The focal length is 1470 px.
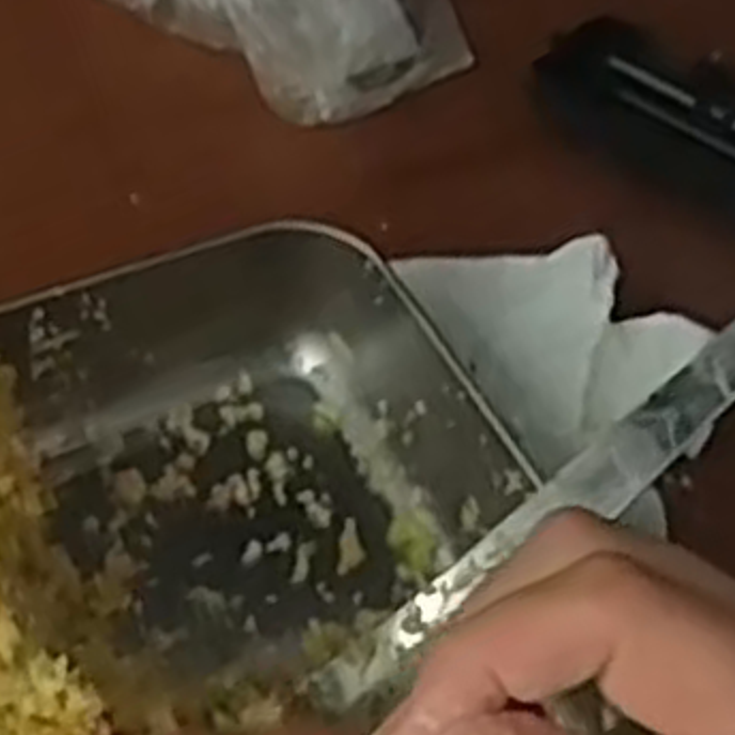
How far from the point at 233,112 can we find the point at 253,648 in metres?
0.229

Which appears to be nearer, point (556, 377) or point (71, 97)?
point (556, 377)

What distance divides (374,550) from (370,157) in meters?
0.173

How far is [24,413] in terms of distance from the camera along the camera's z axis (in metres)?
0.419

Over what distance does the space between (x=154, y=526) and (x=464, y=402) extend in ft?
0.312

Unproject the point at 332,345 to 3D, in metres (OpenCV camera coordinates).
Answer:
(-0.011, -0.007, 0.455)

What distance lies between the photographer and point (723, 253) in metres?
0.509

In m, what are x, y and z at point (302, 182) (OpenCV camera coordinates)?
(-0.024, -0.065, 0.526)

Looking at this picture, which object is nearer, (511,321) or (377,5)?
(511,321)

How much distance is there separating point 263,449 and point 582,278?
0.108 metres

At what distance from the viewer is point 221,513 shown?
16.76 inches

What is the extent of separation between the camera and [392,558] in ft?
1.392

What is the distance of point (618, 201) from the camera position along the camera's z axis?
0.528 m

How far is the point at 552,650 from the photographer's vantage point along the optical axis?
228mm

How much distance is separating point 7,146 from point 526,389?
213 mm

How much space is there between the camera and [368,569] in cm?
41.8

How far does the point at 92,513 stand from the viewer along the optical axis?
16.50 inches

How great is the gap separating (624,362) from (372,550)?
0.098m

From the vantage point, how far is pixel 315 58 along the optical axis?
1.719 ft

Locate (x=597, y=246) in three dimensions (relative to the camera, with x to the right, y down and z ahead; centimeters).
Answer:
(6.8, -3.6, 45.5)
